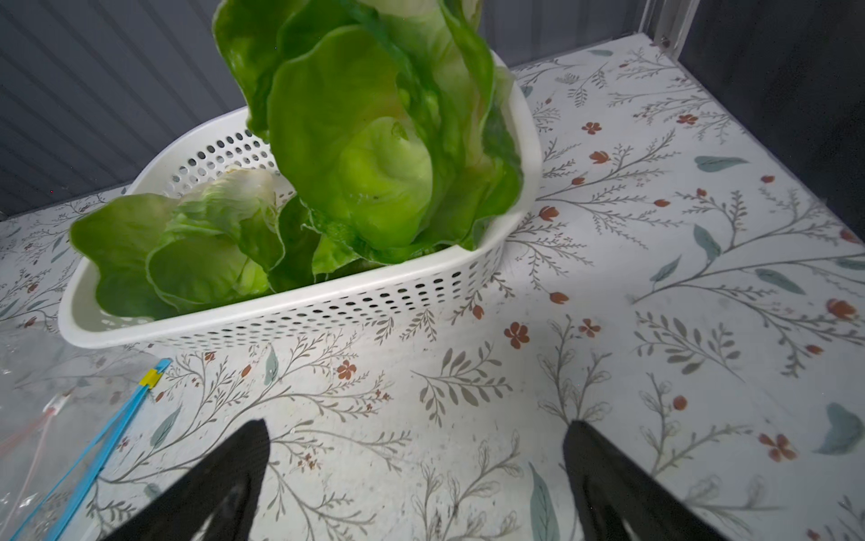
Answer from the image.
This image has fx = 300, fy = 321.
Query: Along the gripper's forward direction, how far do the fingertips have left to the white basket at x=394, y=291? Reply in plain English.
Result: Estimated 85 mm.
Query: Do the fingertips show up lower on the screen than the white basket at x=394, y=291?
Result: Yes.
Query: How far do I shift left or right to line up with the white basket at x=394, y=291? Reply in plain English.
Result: Roughly 15 mm to the left.
